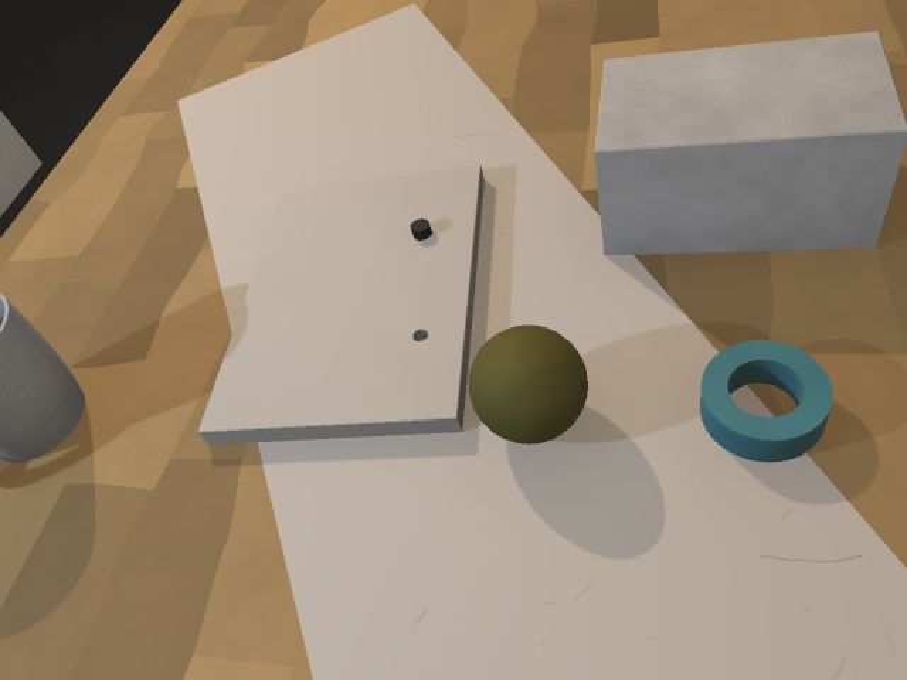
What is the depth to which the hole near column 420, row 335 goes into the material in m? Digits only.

0.008

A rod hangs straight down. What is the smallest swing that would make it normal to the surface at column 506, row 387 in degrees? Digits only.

39

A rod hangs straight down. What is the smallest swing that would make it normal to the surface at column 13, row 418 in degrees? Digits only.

86

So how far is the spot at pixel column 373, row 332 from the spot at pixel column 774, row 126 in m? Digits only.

0.232

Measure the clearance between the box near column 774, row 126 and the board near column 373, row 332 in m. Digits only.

0.077

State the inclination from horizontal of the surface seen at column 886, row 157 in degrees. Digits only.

90

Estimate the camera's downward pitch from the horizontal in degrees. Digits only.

49

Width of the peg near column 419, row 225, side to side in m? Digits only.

0.012

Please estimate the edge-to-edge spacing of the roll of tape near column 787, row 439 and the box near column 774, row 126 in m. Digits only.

0.078

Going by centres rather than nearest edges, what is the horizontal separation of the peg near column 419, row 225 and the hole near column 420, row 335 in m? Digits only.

0.083

